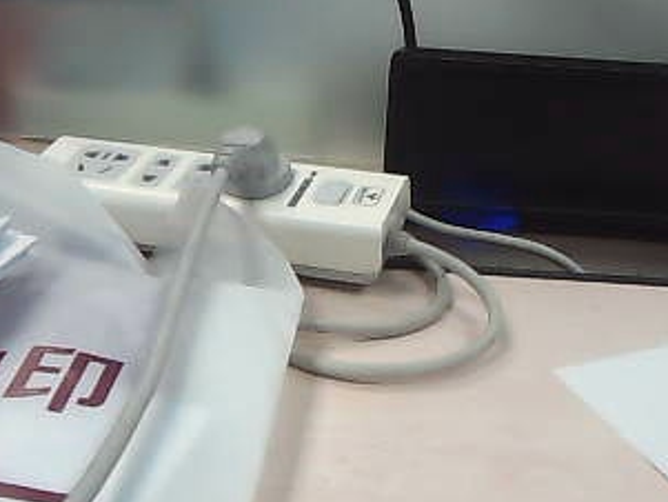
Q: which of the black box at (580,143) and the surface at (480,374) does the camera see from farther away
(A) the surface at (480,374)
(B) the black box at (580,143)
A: (B)
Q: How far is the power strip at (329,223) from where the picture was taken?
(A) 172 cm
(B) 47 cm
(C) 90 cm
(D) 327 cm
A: (B)
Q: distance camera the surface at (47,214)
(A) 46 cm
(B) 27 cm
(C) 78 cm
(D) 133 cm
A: (A)
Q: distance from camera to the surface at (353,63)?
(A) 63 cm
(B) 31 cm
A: (A)
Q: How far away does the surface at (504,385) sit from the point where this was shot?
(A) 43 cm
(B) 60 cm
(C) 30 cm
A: (A)
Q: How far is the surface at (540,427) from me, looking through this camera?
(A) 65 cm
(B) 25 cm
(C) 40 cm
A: (C)
